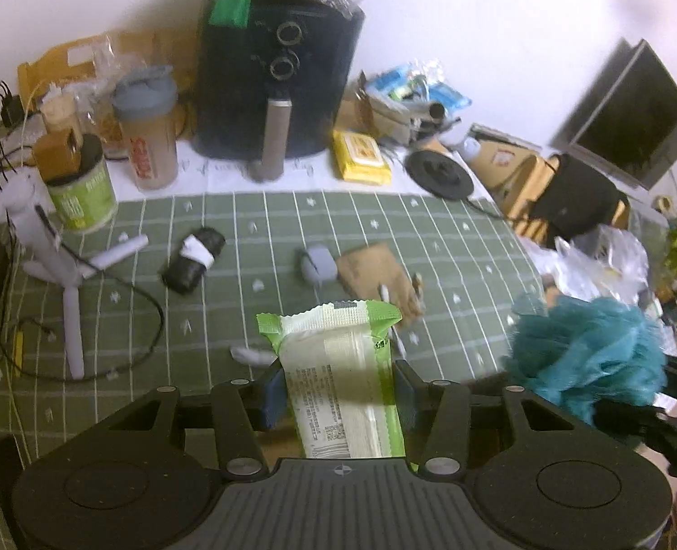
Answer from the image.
<question>Tell me if the spot at pixel <472, 53> is farther away than the green checked tablecloth at <435, 242>.</question>
<answer>Yes.</answer>
<question>Point to the black roll, then give the depth in centimetres.</question>
<answer><193, 264>, 38.8 cm</answer>
<question>Estimate the distance from the camera to the yellow wipes pack. Use centimetres.</question>
<answer>56.7</answer>
<question>Work out whether the spot at pixel <365, 101> or the spot at pixel <255, 211> is the more distant one.</question>
<answer>spot at pixel <365, 101></answer>
<question>At which pixel can you see a shaker bottle, and how far away, in centimetres?</question>
<answer><148, 133>, 36.6 cm</answer>
